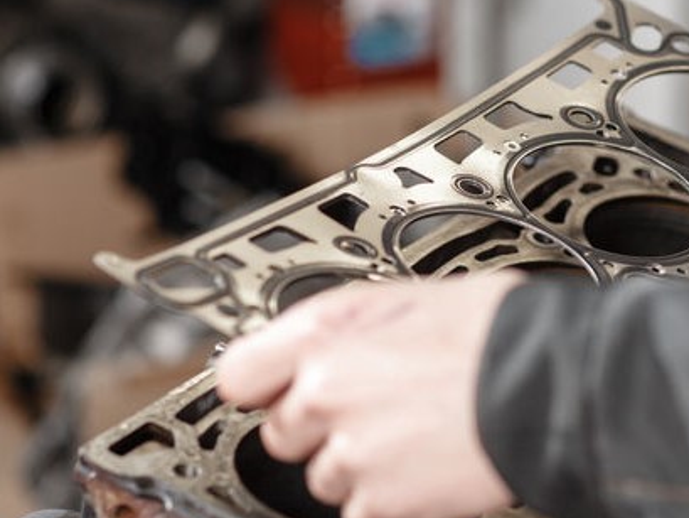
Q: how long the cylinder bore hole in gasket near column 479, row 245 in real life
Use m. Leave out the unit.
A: 0.078
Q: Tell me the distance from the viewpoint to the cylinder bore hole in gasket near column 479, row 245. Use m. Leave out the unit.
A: 0.997
